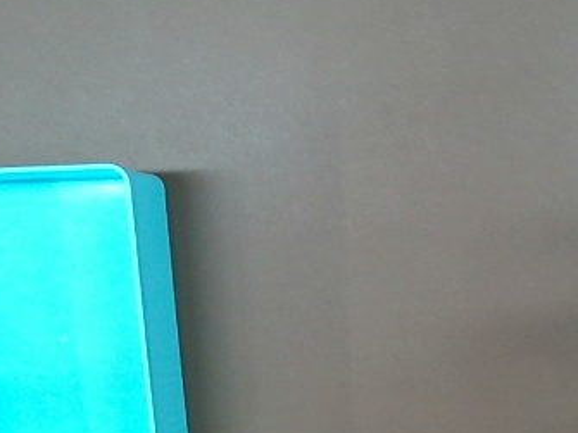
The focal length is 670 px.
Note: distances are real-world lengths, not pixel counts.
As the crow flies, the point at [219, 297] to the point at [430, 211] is 21 cm.
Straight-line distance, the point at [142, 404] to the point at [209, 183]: 22 cm.
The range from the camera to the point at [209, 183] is 62 cm.
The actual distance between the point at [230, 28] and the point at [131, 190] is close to 17 cm.
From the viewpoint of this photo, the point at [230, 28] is 61 cm away.
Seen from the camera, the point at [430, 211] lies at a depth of 59 cm.
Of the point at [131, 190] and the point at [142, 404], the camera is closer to the point at [131, 190].
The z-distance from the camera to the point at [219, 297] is 63 cm.
